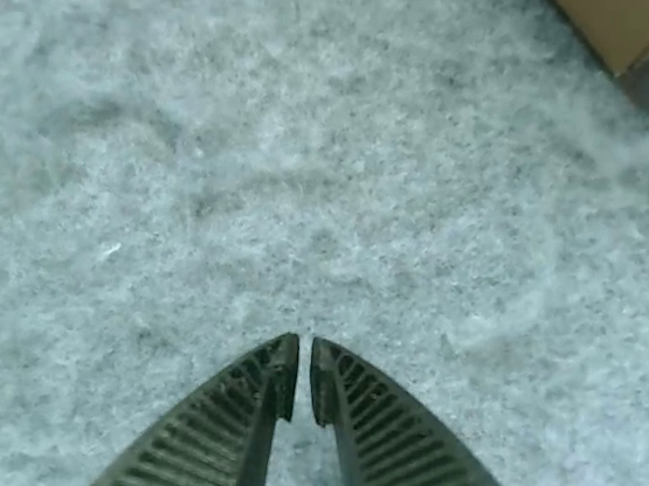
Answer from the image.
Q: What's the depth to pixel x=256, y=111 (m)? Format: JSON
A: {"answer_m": 0.150}
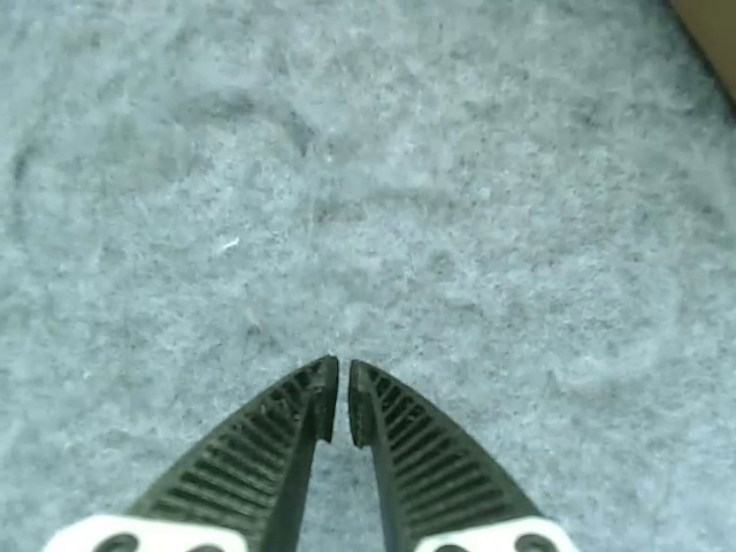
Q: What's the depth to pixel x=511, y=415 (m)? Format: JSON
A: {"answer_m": 0.133}
